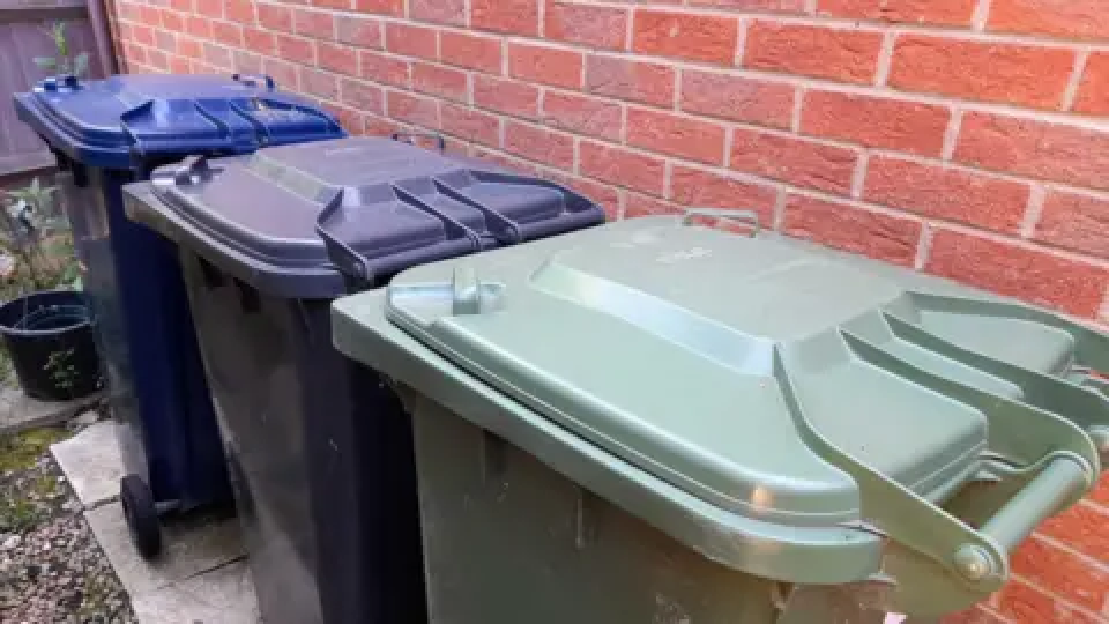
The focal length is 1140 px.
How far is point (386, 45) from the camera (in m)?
2.363
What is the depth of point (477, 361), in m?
1.185
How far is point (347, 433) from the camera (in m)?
1.521
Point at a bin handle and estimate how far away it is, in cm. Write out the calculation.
Pixel: (1036, 502)
Opposite edges: (959, 569), (1084, 463)
Span in pixels = √((1084 − 959)² + (569 − 463)²) = 164 px
Actual span ≈ 14.8 cm
Depth = focal length × actual span ÷ span in pixels = 1140 × 14.8 ÷ 164 = 102.9 cm
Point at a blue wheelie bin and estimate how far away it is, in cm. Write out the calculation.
Pixel: (149, 264)
Opposite edges: (153, 79), (158, 551)
Span in pixels = √((158 − 153)² + (551 − 79)²) = 472 px
Actual span ≈ 90.0 cm
Depth = focal length × actual span ÷ span in pixels = 1140 × 90.0 ÷ 472 = 217.4 cm
